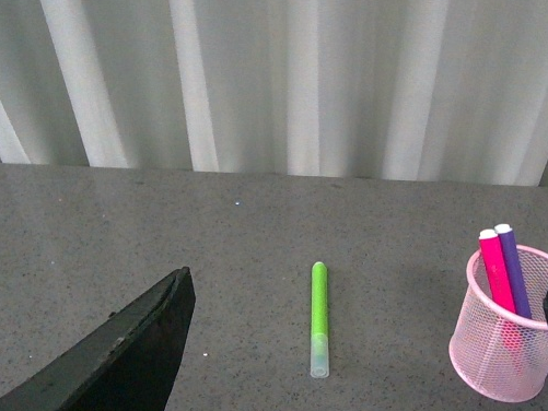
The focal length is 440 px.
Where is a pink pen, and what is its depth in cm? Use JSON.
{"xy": [492, 254], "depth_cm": 32.4}
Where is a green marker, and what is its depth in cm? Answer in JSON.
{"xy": [319, 273], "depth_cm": 46.3}
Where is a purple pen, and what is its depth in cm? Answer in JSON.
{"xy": [504, 232], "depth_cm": 32.4}
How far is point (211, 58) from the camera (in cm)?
56.1
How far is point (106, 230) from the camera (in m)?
0.533
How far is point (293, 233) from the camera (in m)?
0.543
